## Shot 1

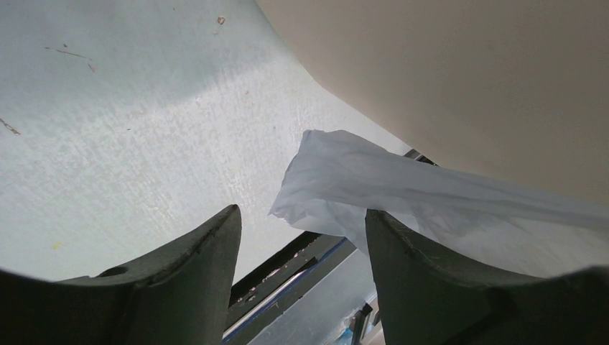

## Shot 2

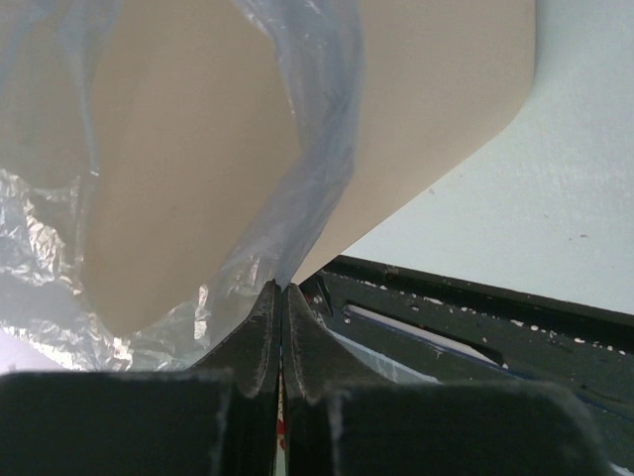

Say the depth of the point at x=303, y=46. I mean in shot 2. 14.2 centimetres.
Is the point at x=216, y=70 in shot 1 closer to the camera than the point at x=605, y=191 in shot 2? Yes.
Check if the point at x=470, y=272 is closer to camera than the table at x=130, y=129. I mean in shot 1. Yes.
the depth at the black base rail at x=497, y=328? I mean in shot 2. 38.8 centimetres.
